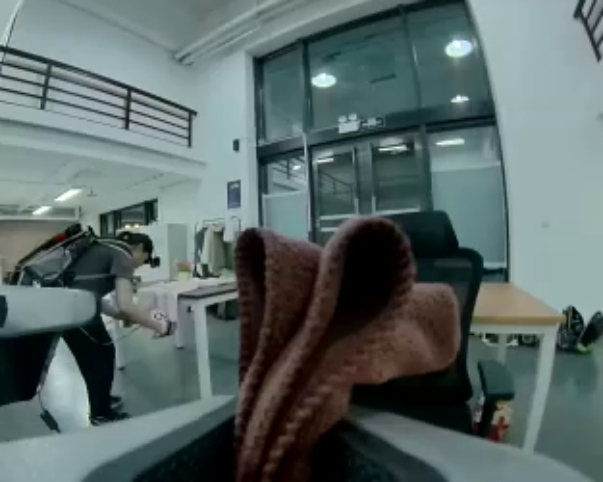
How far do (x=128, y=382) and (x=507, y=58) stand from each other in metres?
4.78

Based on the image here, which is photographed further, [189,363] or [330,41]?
[330,41]

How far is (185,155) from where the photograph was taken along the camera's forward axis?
422.1 cm

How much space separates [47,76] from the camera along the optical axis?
2.53 meters

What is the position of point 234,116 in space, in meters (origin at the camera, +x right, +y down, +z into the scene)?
(-0.987, -1.877, 4.136)

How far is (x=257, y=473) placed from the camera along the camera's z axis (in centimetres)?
7.3

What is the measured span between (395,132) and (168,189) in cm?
378.8

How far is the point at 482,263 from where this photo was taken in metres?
0.95

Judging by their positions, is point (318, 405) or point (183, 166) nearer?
point (318, 405)

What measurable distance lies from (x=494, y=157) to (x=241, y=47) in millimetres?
3816

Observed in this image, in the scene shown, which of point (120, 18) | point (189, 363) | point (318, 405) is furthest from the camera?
point (120, 18)

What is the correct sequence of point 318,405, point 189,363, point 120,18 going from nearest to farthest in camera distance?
point 318,405 < point 189,363 < point 120,18

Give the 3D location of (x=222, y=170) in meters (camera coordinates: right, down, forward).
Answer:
(-1.190, -1.081, 4.287)

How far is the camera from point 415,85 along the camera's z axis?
3.33 m

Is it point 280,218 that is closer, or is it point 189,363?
point 189,363

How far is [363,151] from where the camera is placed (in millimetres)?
3702

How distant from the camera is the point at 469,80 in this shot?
3.03m

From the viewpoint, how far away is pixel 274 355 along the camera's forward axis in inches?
3.27

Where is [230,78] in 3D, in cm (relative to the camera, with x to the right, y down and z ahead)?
(-106.0, -252.9, 411.9)

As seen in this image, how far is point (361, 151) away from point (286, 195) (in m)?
1.25

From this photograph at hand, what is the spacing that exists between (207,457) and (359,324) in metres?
0.06

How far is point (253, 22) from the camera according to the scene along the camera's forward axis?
373.9 cm

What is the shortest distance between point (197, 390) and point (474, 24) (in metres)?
4.74
